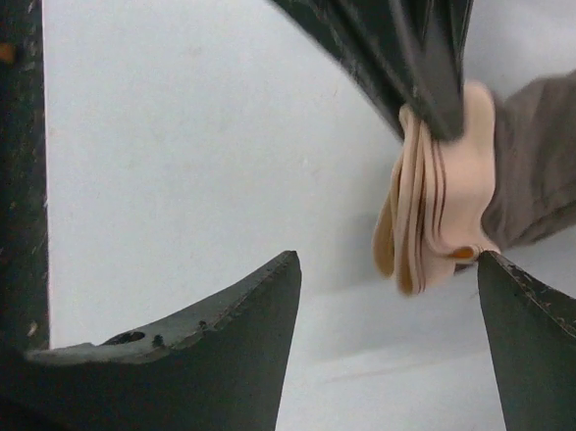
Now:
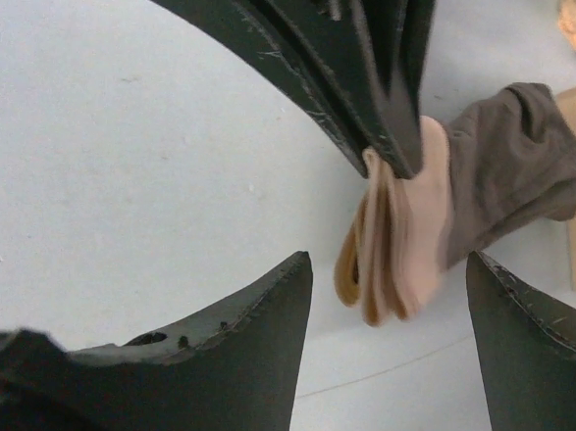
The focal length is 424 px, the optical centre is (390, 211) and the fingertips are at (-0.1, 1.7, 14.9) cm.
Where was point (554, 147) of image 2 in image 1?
out of view
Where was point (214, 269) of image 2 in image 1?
[265, 240]
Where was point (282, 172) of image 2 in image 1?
[335, 147]
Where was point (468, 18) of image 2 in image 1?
out of view
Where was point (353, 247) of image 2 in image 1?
[389, 214]
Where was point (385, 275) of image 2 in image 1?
[419, 245]
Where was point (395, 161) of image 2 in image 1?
[430, 118]
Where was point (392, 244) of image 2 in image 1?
[425, 212]
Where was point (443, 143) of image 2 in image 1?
[490, 110]
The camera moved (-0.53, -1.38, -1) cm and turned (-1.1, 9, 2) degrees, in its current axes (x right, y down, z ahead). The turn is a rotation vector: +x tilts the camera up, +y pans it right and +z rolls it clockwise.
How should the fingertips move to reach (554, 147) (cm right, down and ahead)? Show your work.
Match in image 1: out of view, so can't triangulate
Depth ~ 26.9 cm
Right of the camera = (x - centre x) * depth / focal length = (554 - 390) * 26.9 / 424 = 10.4 cm
Down from the camera = (y - centre y) * depth / focal length = (147 - 211) * 26.9 / 424 = -4.1 cm
Offset = (right, down, depth) - fingertips = (10.4, -4.1, 26.9) - (-0.1, 1.7, 14.9) = (10.5, -5.8, 12.0) cm
Is that point where the fingertips would close? no
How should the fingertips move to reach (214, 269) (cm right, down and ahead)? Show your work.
Match in image 1: (265, 240)
Lens distortion: small
Without the rotation = (265, 240) rotated by (1.1, -9, -2) degrees = (190, 239)
Parallax in y = 239 - 269 = -30 px
Pixels from centre = 239 - 211 = 28 px
Depth = (focal length * move down - pixels from centre * move ahead) / parallax = (424 * (-1.38) - 28 * (-1)) / (-30) = (-585.12 - (-28)) / (-30) = -557.12 / (-30) = 18.6 cm
Right of the camera = (x - centre x) * depth / focal length = (214 - 390) * 18.6 / 424 = -7.7 cm
Down from the camera = (y - centre y) * depth / focal length = (269 - 211) * 18.6 / 424 = 2.5 cm
Offset = (right, down, depth) - fingertips = (-7.7, 2.5, 18.6) - (-0.1, 1.7, 14.9) = (-7.6, 0.8, 3.7) cm
Is that point where the fingertips would close? no
